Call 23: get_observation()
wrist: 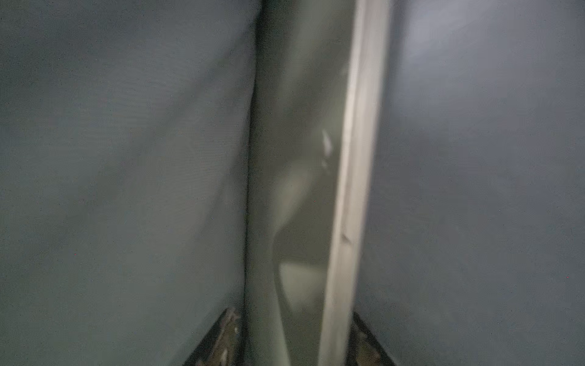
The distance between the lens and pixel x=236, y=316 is 3.3 in.
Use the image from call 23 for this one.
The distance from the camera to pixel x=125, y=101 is 2.4 in.
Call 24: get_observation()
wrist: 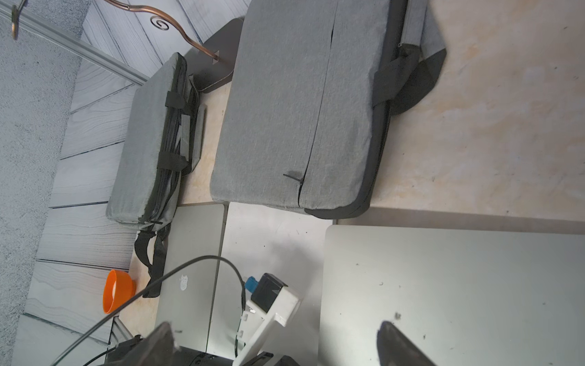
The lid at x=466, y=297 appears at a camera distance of 7.7 in.
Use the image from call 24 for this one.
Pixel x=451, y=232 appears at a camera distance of 8.4 in.
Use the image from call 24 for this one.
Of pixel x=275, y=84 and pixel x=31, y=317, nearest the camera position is pixel x=275, y=84.
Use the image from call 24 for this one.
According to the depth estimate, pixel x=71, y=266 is 23.3 in from the camera.
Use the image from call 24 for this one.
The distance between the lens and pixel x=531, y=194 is 7.4 in.
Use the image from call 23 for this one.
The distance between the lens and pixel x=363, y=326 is 2.7 in.
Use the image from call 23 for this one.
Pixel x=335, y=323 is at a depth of 2.7 in.
